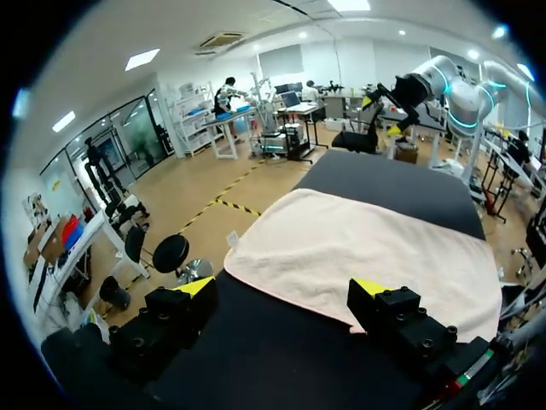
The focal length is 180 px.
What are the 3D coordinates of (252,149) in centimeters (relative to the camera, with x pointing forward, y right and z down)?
(271.4, -44.1, -98.4)

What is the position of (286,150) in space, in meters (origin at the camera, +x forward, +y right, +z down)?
(2.380, 0.084, -0.831)

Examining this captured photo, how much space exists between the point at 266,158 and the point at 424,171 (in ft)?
7.51

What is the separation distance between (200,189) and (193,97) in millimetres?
2227

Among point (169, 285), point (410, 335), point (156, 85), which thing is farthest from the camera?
point (156, 85)

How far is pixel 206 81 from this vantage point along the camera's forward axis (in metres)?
2.96

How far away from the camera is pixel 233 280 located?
14.22 inches

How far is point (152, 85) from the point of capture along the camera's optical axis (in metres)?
2.37

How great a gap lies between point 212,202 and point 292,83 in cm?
359.3

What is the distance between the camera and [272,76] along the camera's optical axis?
3.78 meters

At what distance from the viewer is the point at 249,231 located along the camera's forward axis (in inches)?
18.08

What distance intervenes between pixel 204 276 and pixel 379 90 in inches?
55.16

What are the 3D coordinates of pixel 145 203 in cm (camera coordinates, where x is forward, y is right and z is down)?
(237.8, -221.8, -12.8)

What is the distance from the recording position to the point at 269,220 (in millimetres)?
476

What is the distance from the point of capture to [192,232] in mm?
1653

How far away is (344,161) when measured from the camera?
679mm

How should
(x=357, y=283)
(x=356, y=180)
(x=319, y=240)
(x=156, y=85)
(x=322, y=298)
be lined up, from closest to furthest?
1. (x=357, y=283)
2. (x=322, y=298)
3. (x=319, y=240)
4. (x=356, y=180)
5. (x=156, y=85)

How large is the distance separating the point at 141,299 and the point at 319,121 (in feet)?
13.33

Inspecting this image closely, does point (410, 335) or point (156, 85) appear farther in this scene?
point (156, 85)

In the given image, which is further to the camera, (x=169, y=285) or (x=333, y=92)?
(x=333, y=92)

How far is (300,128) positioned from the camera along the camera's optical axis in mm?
2512

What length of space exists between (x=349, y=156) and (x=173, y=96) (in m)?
3.72

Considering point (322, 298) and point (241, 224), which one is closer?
point (322, 298)
